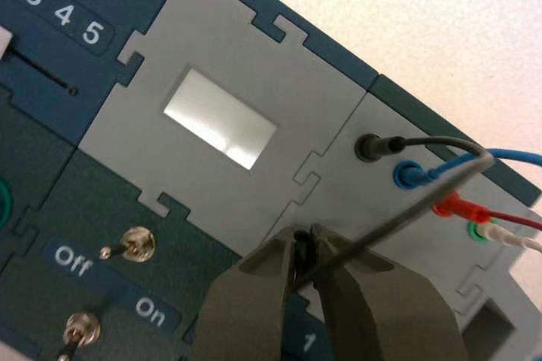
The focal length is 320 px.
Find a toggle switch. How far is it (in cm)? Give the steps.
Location: (136, 246)
Edge pixels: (126, 259), (129, 229)
Apparent size = √((129 - 126)² + (259 - 229)²) = 30 px
Physical size ≈ 1.5 cm
Depth = focal length · physical size / apparent size = 320 · 1.5 / 30 = 16.0 cm
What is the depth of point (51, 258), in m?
0.16
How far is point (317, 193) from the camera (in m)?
0.16
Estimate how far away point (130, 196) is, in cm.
15.8
